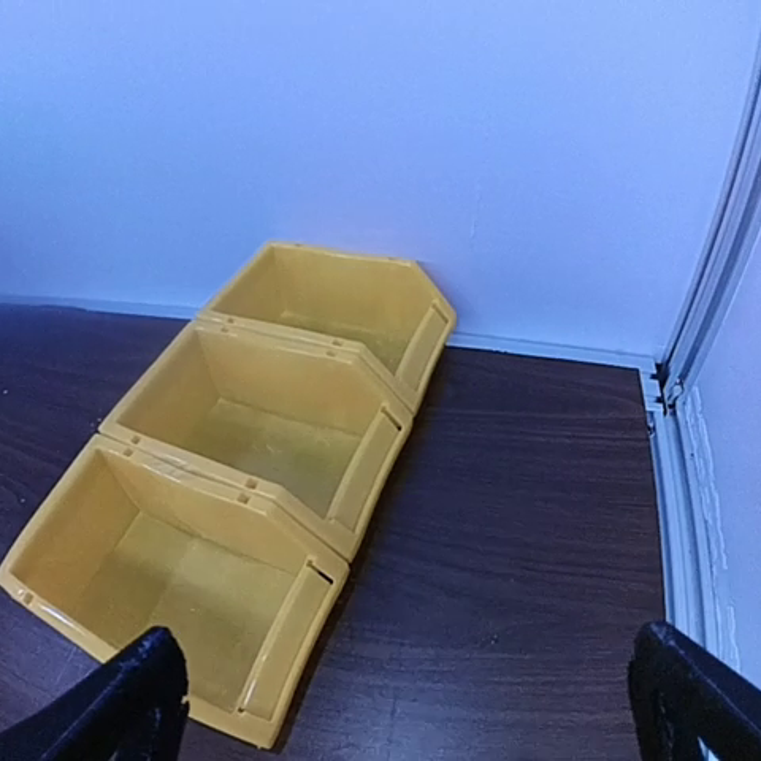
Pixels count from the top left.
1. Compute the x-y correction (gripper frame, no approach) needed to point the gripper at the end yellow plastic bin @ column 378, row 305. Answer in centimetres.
left 2.3; down 4.4
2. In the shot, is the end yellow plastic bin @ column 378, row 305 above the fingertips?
yes
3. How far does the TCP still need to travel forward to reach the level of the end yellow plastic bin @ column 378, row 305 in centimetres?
39.6
